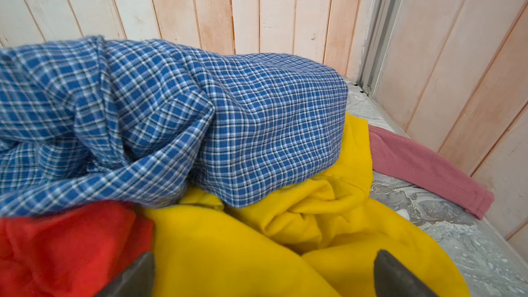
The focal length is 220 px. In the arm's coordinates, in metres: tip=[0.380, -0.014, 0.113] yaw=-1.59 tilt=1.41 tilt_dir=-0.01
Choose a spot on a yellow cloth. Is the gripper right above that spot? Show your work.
Yellow cloth: at (235, 287)
Going straight down, the gripper lands at: (262, 288)
Error right in the picture ≈ -0.012 m
Error up in the picture ≈ 0.001 m
Picture right, in the arm's axes = (cos(yaw), sin(yaw)) = (cos(-1.59), sin(-1.59)) = (-0.019, -1.000)
Picture up, in the arm's axes = (-sin(yaw), cos(yaw)) = (1.000, -0.019)
Move = error right × picture right + error up × picture up = -0.012 × (-0.019, -1.000) + 0.001 × (1.000, -0.019) = (0.001, 0.012) m
New position = tip + move = (0.380, -0.014) + (0.001, 0.012) = (0.381, -0.002) m
Length of the move = √(0.001² + 0.012²) = 0.012 m
Lined up (within 0.02 m)? 0.012 < 0.02, so yes
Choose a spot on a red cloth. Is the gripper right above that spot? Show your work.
Red cloth: at (34, 266)
Going straight down, the gripper lands at: (262, 288)
Error right in the picture ≈ -0.081 m
Error up in the picture ≈ -0.007 m (measured in the arm's xy plane; from this camera angle, the point appears above the landing spot)
Picture right, in the arm's axes = (cos(yaw), sin(yaw)) = (cos(-1.59), sin(-1.59)) = (-0.019, -1.000)
Picture up, in the arm's axes = (-sin(yaw), cos(yaw)) = (1.000, -0.019)
Move = error right × picture right + error up × picture up = -0.081 × (-0.019, -1.000) + (-0.007) × (1.000, -0.019) = (-0.005, 0.081) m
New position = tip + move = (0.380, -0.014) + (-0.005, 0.081) = (0.375, 0.067) m
Length of the move = √((-0.005)² + 0.081²) = 0.081 m
Lined up (within 0.02 m)? 0.081 ≥ 0.02, so no
